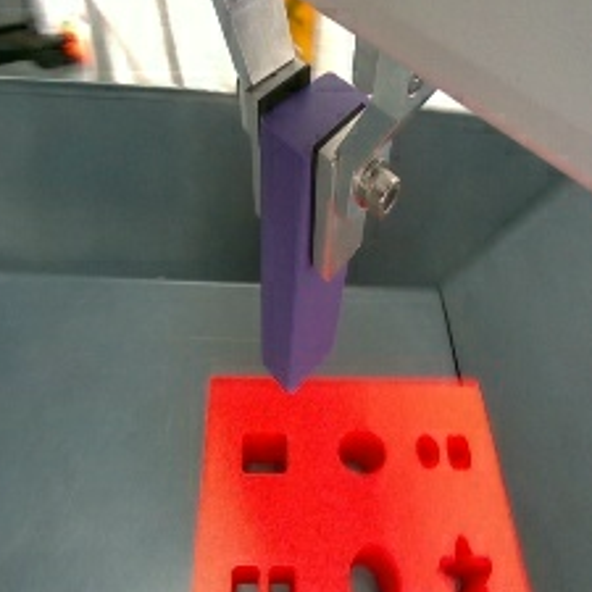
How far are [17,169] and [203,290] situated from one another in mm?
192

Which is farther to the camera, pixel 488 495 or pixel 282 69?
pixel 488 495

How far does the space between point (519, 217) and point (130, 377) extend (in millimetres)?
401

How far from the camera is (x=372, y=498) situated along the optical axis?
302 mm

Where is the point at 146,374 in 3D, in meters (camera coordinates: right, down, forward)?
(-0.142, 0.056, 0.384)

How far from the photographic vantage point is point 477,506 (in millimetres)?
306

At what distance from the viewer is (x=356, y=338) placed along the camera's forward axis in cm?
42.5

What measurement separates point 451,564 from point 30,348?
39.3 cm

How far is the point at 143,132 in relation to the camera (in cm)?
36.6

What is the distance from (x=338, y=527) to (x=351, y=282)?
0.213 metres

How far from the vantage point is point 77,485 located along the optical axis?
33.4 cm

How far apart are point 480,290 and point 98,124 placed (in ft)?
1.268

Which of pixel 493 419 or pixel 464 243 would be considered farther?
pixel 464 243

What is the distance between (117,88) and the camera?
0.346 m

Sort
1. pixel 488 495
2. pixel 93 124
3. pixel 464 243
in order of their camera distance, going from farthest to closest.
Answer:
1. pixel 464 243
2. pixel 93 124
3. pixel 488 495

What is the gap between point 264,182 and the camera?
0.477 feet

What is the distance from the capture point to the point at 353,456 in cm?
34.5

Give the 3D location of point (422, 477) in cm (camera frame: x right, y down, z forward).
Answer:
(9.6, 10.4, 31.3)

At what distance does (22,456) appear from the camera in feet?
1.115

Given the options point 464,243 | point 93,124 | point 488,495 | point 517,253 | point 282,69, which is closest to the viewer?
point 282,69

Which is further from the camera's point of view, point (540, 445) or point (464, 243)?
point (464, 243)

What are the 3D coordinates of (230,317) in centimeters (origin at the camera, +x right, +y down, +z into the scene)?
(-6.8, 1.6, 42.3)

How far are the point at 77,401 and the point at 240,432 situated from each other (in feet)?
0.539
